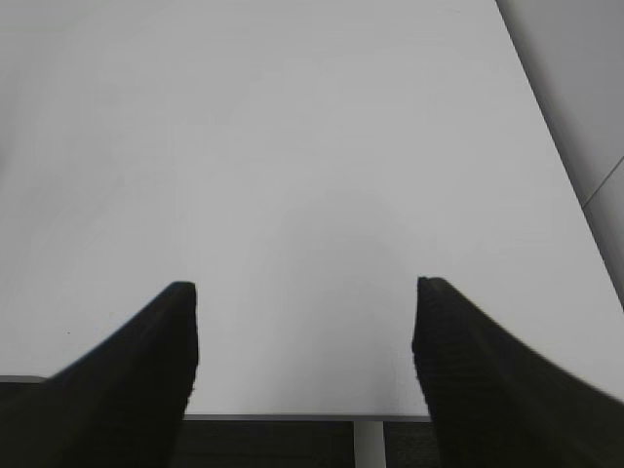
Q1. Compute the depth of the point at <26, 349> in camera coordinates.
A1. The point at <26, 349> sits about 35 cm away.

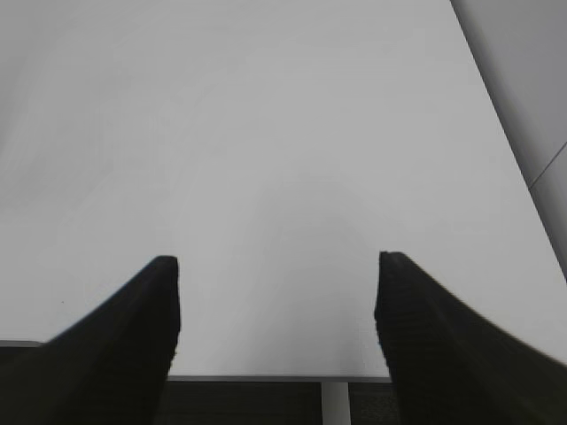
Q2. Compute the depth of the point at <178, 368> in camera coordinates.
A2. The point at <178, 368> sits about 33 cm away.

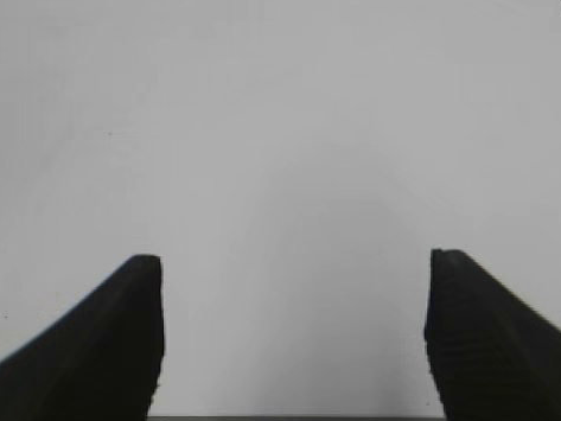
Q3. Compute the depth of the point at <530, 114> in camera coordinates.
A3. The point at <530, 114> sits about 46 cm away.

